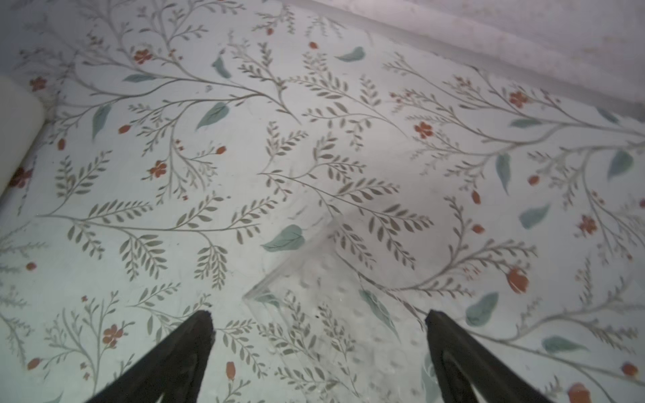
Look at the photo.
* **the point at (x=132, y=309) distance from viewpoint (inches):** 6.2
* **the point at (x=582, y=370) distance from viewpoint (inches):** 6.1
* **the point at (x=578, y=258) distance from viewpoint (inches):** 6.7
* **the point at (x=226, y=79) distance from viewpoint (inches):** 8.0
* **the point at (x=444, y=276) distance from viewpoint (inches):** 6.6
